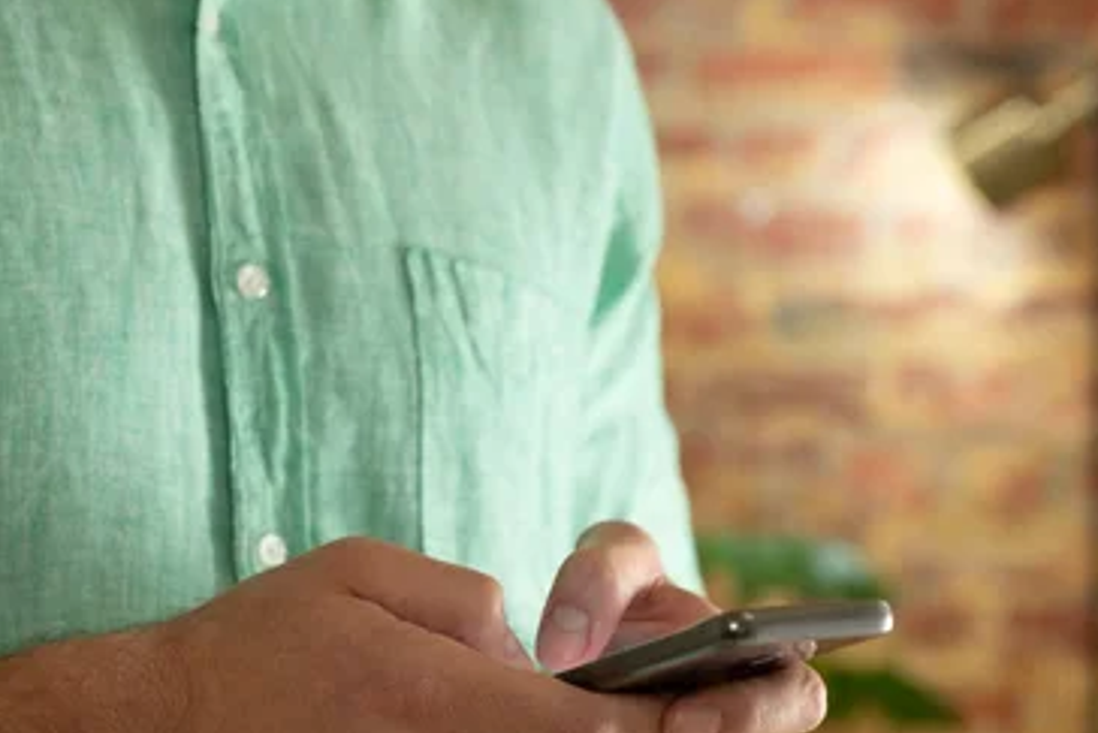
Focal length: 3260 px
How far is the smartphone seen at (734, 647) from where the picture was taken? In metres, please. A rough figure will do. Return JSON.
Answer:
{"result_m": 0.98}
